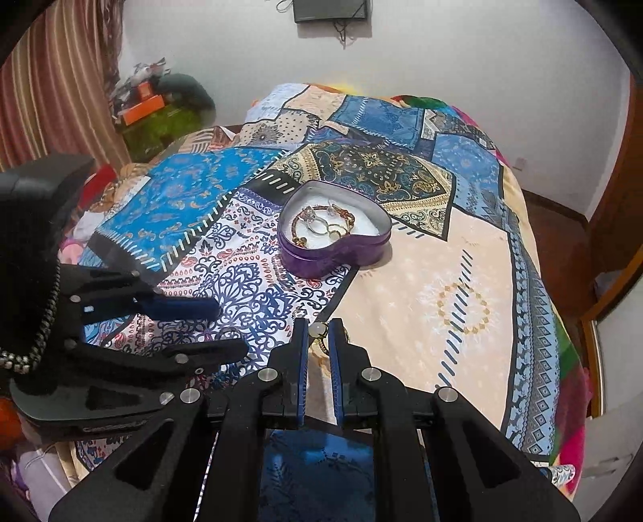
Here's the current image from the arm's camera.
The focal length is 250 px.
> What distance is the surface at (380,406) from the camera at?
About 6 cm.
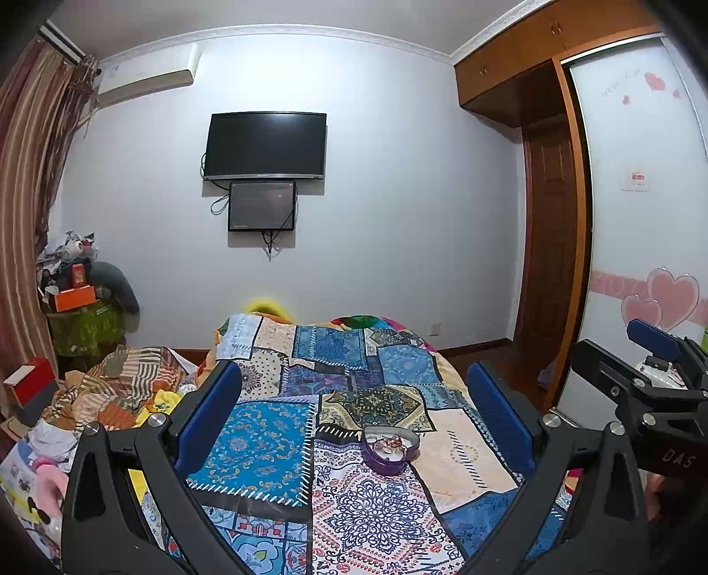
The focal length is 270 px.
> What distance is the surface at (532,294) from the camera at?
About 191 cm.
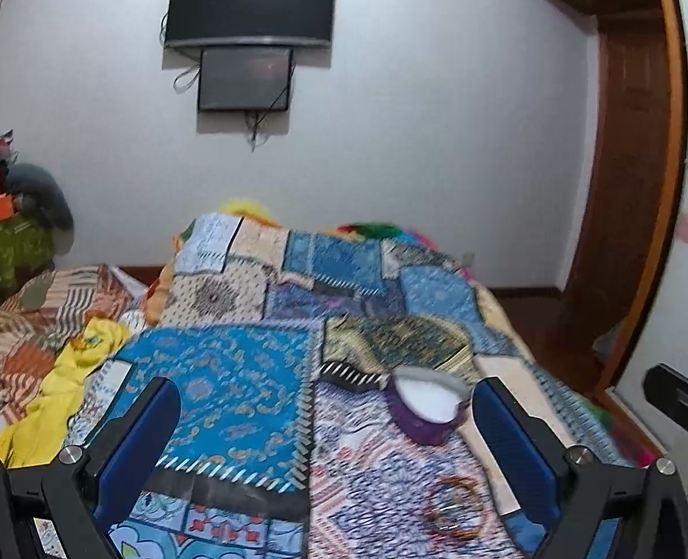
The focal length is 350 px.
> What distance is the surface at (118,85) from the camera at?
About 116 cm.
